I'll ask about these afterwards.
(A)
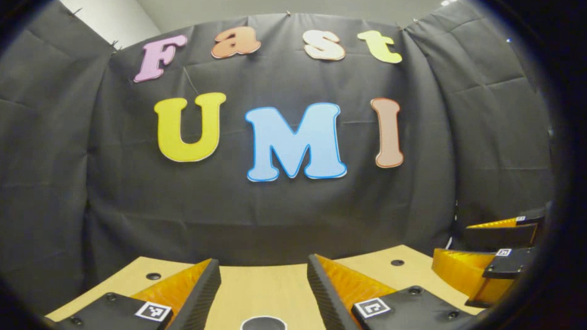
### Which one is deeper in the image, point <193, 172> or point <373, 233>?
Point <373, 233>.

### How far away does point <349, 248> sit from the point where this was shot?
72.8 cm.

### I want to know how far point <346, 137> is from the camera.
68.9 cm.

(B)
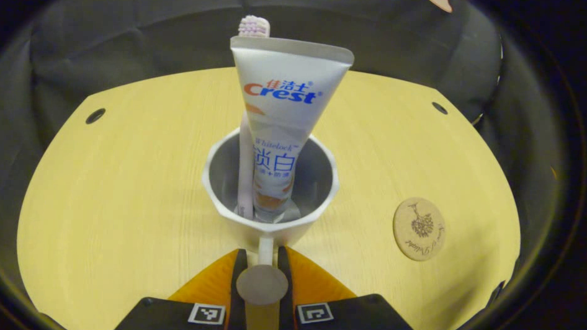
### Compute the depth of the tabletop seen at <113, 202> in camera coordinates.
16.8 cm.

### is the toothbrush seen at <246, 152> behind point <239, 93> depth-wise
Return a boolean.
False

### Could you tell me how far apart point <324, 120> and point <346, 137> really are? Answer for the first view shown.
10.4 cm.

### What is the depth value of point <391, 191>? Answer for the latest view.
24.4 cm.

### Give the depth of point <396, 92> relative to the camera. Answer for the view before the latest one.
69.9 cm.

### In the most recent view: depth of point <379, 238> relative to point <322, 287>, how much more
10.8 cm.

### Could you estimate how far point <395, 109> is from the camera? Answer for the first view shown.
69.3 cm.

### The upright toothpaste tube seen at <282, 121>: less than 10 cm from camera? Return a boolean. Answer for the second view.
True

